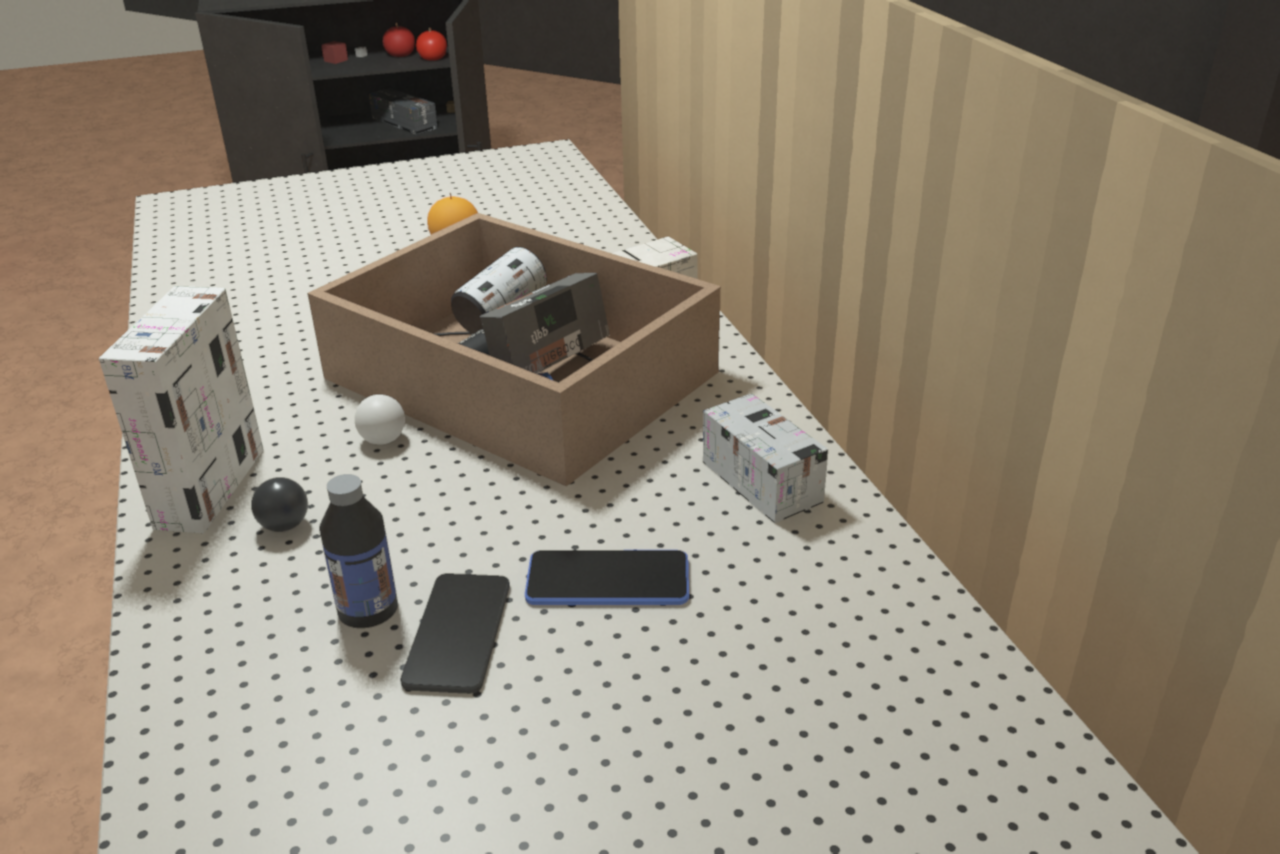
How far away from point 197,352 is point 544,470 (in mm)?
377

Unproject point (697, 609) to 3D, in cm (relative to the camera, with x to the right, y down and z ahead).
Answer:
(5.4, 17.2, 108.7)

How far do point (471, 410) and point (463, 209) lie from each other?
549 millimetres

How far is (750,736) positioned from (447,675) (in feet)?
0.881

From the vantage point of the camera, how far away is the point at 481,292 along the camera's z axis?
144.7 cm

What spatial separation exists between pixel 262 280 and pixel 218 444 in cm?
54.9

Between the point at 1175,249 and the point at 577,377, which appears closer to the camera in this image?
the point at 1175,249

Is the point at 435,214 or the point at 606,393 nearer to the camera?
the point at 606,393

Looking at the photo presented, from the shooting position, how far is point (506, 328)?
1.341m

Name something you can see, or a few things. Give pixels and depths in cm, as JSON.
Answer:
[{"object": "ball", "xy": [279, 504], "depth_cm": 116.2}, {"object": "box", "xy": [764, 457], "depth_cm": 117.3}]

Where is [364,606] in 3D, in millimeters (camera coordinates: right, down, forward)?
(-253, 165, 1059)

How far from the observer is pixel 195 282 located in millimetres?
1698

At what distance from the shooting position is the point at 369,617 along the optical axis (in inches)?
42.03

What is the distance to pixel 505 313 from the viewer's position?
4.412 feet

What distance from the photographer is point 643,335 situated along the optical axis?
50.76 inches

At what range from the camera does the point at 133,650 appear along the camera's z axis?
1.054 m

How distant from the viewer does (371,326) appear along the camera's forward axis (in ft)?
4.404

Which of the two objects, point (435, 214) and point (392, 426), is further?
point (435, 214)
